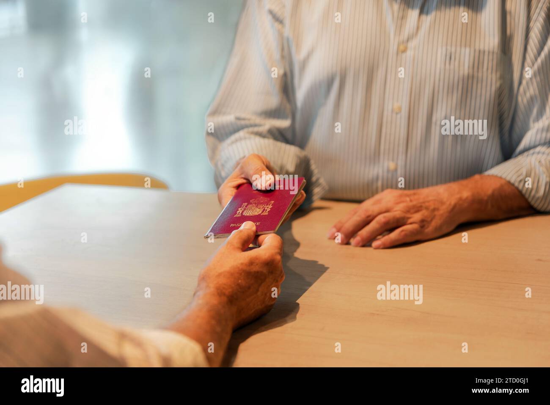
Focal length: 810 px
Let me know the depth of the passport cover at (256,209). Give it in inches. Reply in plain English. The camera is separated from the passport cover at (256,209) by 38.8in.
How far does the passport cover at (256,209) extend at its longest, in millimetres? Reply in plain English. End to end, the passport cover at (256,209) spans about 140mm.
